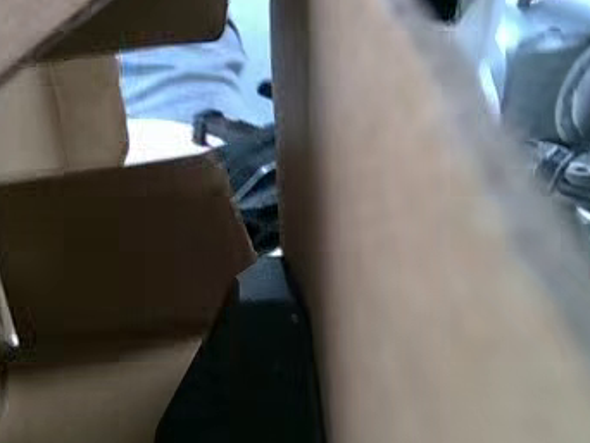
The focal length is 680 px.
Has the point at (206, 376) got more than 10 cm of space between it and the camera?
no
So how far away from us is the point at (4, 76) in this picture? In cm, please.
4.9 cm
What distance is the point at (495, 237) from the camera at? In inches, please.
1.6 in
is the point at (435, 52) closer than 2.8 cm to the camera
no
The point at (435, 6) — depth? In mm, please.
189 mm
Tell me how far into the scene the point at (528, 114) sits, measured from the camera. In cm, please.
28.6 cm
